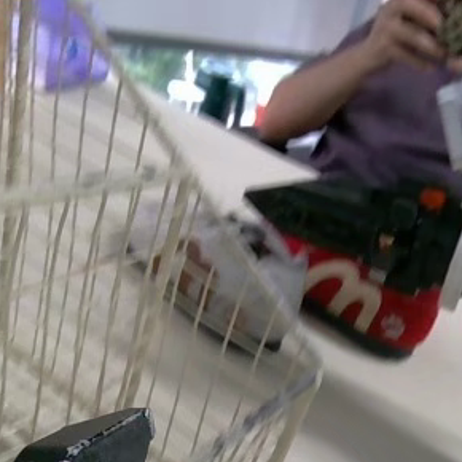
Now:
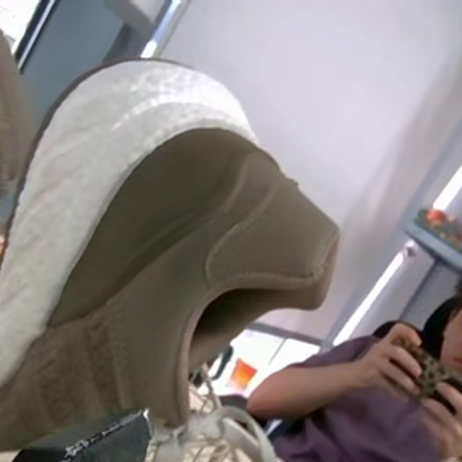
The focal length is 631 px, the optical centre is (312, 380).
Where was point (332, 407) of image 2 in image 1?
[352, 107]
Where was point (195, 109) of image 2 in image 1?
out of view
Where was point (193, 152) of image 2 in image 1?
out of view
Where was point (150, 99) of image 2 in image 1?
out of view
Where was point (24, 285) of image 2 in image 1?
out of view
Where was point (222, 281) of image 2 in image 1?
out of view
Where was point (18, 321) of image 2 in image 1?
out of view
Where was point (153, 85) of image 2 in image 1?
out of view
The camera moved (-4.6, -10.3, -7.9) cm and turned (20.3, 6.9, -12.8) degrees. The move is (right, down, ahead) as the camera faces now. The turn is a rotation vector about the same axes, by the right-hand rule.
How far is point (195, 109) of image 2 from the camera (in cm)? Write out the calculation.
In image 1: out of view, so can't triangulate
Estimated depth ≈ 22.1 cm
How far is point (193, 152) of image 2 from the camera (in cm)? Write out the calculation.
In image 1: out of view, so can't triangulate
Estimated depth ≈ 21.1 cm
